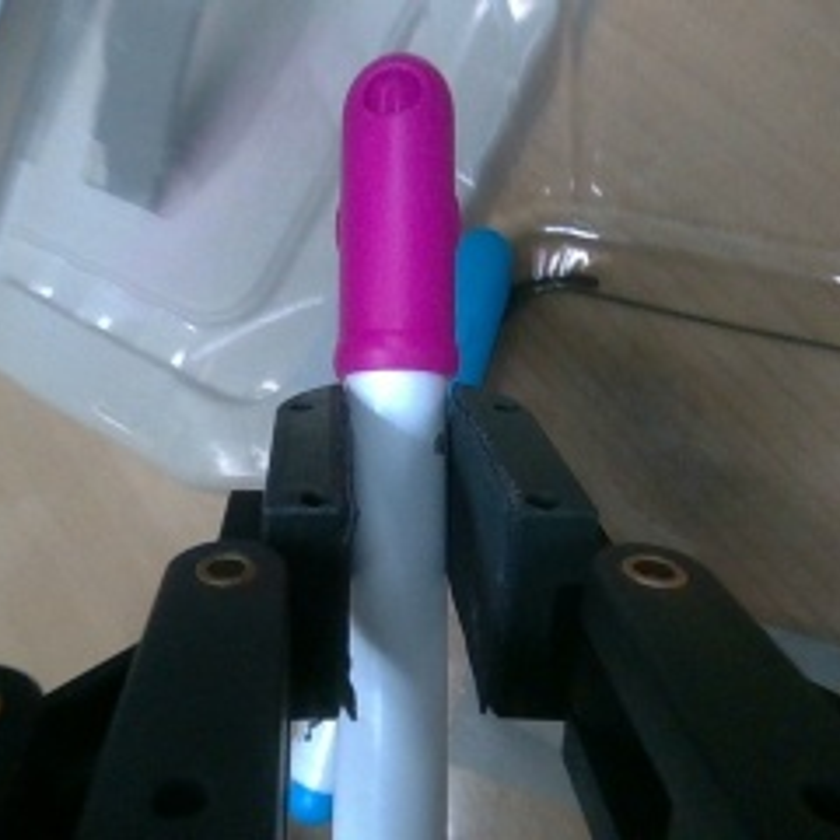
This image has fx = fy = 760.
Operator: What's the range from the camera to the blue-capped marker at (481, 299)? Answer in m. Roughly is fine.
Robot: Looks like 0.17 m.
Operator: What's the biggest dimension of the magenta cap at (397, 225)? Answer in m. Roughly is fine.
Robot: Somewhere around 0.04 m.
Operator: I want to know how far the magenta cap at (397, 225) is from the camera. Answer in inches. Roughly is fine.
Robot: It's 4 in away.
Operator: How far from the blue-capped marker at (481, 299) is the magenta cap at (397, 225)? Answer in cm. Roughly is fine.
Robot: About 7 cm, straight-line.
